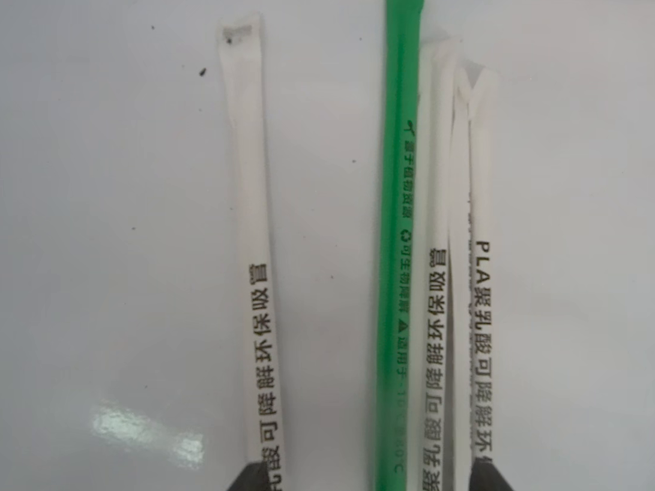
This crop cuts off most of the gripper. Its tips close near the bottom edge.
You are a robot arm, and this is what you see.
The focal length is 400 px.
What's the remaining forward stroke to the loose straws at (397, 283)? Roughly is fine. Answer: 59 mm
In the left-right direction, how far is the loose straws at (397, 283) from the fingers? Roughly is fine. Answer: Right 8 mm
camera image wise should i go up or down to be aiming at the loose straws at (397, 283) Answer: Up
